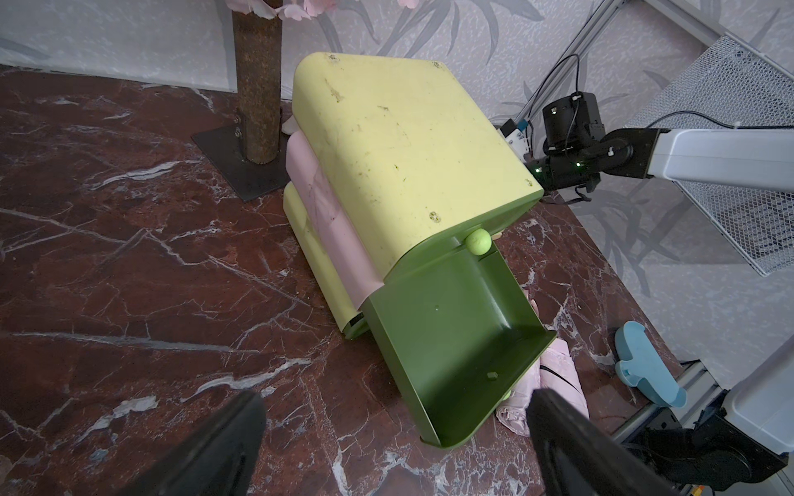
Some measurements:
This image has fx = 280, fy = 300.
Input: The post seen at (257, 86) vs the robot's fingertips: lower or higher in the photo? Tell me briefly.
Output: The post seen at (257, 86) is higher in the photo.
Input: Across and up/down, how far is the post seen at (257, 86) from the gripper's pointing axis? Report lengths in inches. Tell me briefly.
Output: You'd move 6.8 inches left and 3.9 inches up.
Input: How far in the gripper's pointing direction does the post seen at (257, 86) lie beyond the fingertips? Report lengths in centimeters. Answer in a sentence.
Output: Along the tool axis, the post seen at (257, 86) sits beyond the tool tip by 33.4 centimeters.
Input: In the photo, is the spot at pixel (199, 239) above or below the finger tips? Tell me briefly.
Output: In the photo, the spot at pixel (199, 239) is above the finger tips.
